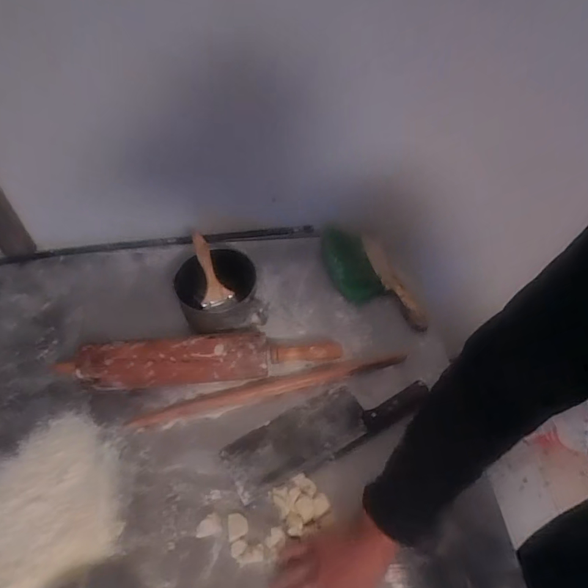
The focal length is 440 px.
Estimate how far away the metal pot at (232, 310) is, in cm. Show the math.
Edges: (179, 304), (265, 304)
Physical size ≈ 15.4 cm
Size in the image = 265 − 179 = 86 px
Distance = focal length × physical size / size in the image = 440 × 15.4 / 86 = 78.8 cm
